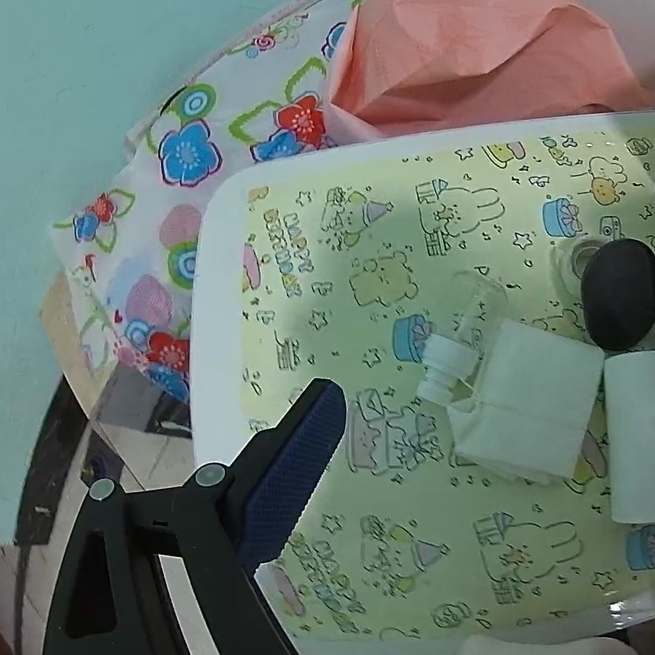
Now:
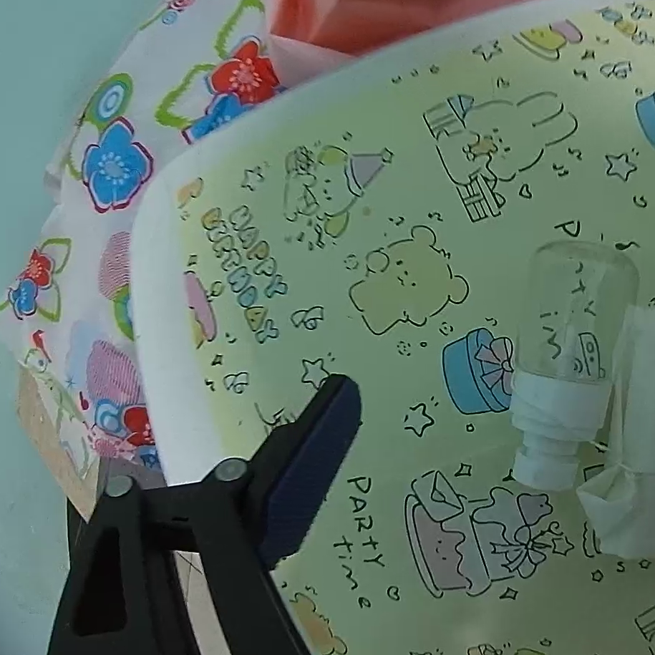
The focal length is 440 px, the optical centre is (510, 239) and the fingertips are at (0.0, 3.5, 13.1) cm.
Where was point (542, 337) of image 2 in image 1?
[451, 325]
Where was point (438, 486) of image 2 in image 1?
[373, 399]
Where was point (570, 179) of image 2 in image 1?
[490, 242]
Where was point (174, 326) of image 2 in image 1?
[228, 274]
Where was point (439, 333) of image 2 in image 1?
[395, 312]
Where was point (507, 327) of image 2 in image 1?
[434, 316]
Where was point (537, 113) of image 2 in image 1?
[482, 200]
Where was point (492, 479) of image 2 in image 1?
[405, 400]
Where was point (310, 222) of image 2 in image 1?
[335, 234]
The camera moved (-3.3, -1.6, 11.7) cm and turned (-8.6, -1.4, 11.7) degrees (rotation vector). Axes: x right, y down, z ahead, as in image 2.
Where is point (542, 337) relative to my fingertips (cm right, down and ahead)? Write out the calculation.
Match in image 1: (451, 325)
Lens distortion: small
Corrected for the turn = (451, 325) rotated by (8.6, 1.4, -11.7) degrees = (474, 267)
Shift in y = 267 - 337 = -70 px
Pixels from centre = 267 - 239 = 28 px
Depth = (focal length * move down - pixels from centre * move ahead) / shift = (440 * (-1.6) - 28 * 11.7) / (-70) = (-704 - 327.6) / (-70) = -1031.6 / (-70) = 14.7 cm
Right of the camera = (x - centre x) * depth / focal length = (542 - 510) * 14.7 / 440 = 1.1 cm
Down from the camera = (y - centre y) * depth / focal length = (337 - 239) * 14.7 / 440 = 3.3 cm
Offset = (right, down, depth) - fingertips = (1.1, 3.3, 14.7) - (0.0, 3.5, 13.1) = (1.1, -0.2, 1.6) cm
Would the fingertips close on that exact spot? no
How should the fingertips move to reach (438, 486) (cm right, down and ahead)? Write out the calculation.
Match in image 1: (373, 399)
Lens distortion: significant, but it mostly cancels in the depth
Corrected for the turn = (373, 399) rotated by (8.6, 1.4, -11.7) degrees = (417, 349)
Shift in y = 349 - 486 = -137 px
Pixels from centre = 349 - 239 = 110 px
Depth = (focal length * move down - pixels from centre * move ahead) / shift = (440 * (-1.6) - 110 * 11.7) / (-137) = (-704 - 1287) / (-137) = -1991 / (-137) = 14.5 cm
Right of the camera: about -2.7 cm
Down from the camera: about 9.3 cm
Offset = (right, down, depth) - fingertips = (-2.7, 9.3, 14.5) - (0.0, 3.5, 13.1) = (-2.7, 5.8, 1.4) cm
Would the fingertips close on that exact spot? no
